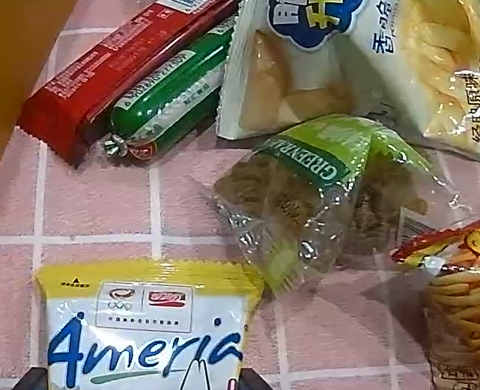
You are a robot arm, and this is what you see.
Give me the range from the camera to the red bar at [138, 50].
(A) 30 cm
(B) 13 cm
(C) 20 cm
Answer: (C) 20 cm
What's the range from the camera to the green sausage at [168, 95]?
(A) 33 cm
(B) 18 cm
Answer: (B) 18 cm
For the surface at [443, 28] and the surface at [330, 221], which is farther from the camera?
(A) the surface at [330, 221]
(B) the surface at [443, 28]
Answer: (B) the surface at [443, 28]
Along the viewing direction, how far away is the blue-logo crisp bag at [295, 27]?
(A) 17 cm
(B) 36 cm
Answer: (A) 17 cm
Not the pixel distance, the real one: how far is the green sausage at [168, 95] from the red bar at [138, 50]?
(A) 3 cm
(B) 7 cm
(C) 4 cm
Answer: (A) 3 cm
the camera and the surface at [333, 339] less than 27 cm apart?
(A) Yes
(B) No
Answer: (A) Yes
How much is the distance from the surface at [443, 28] to the blue-logo crisp bag at [295, 27]?
(A) 3 cm
(B) 9 cm
(C) 6 cm
Answer: (C) 6 cm
What's the depth of the surface at [86, 218] in this frame?
(A) 32 cm
(B) 18 cm
Answer: (B) 18 cm
